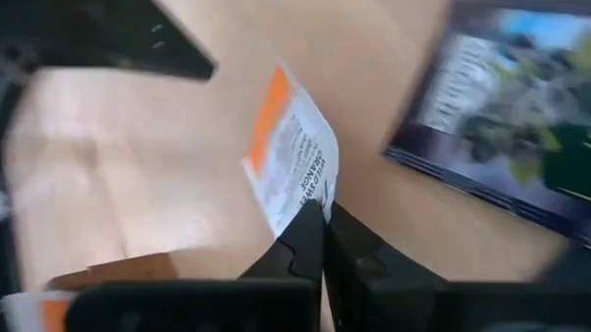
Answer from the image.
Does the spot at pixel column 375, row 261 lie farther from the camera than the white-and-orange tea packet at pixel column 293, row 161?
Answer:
nope
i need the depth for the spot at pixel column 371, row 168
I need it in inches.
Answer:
5.2
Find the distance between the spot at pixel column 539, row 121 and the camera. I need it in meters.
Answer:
0.101
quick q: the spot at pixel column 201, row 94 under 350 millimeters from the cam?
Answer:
yep
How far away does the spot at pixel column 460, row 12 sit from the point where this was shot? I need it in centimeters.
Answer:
11.5
